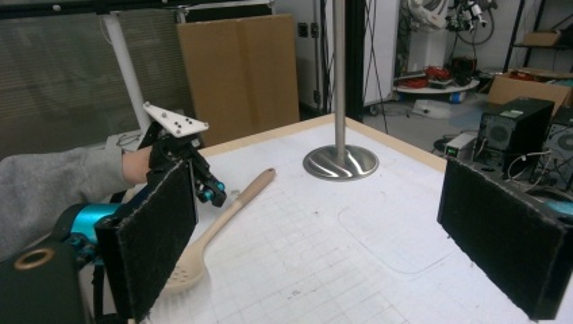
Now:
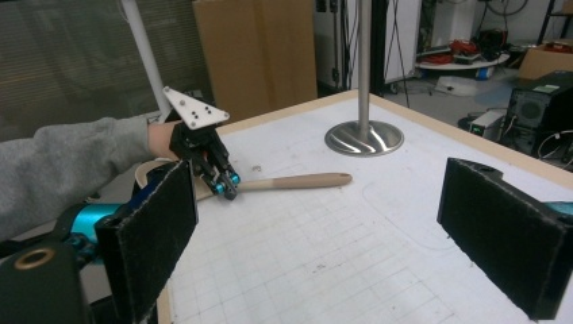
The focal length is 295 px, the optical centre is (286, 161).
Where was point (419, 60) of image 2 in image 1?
[397, 83]
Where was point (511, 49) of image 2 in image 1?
[480, 75]
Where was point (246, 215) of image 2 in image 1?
[223, 240]
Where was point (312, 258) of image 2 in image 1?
[288, 284]
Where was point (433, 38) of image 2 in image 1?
[409, 64]
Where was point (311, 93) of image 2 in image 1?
[293, 116]
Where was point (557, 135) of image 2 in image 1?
[523, 157]
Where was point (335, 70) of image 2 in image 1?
[317, 93]
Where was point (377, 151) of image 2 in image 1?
[353, 176]
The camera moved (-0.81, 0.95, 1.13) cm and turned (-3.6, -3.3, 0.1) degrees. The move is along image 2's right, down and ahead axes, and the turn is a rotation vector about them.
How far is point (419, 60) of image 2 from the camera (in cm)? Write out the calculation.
In image 1: (397, 83)
Lens distortion: small
Without the rotation = (397, 83) rotated by (3.6, 3.3, -0.1) degrees = (419, 60)
Shift in x = 419 - 419 = 0 px, too small to triangulate
Depth by eye ~ 297.8 cm
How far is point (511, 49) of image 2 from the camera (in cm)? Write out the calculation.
In image 1: (480, 75)
Lens distortion: small
Without the rotation = (480, 75) rotated by (3.6, 3.3, -0.1) degrees = (510, 50)
Shift in x = 510 - 511 = -1 px, too small to triangulate
Depth by eye ~ 296.3 cm
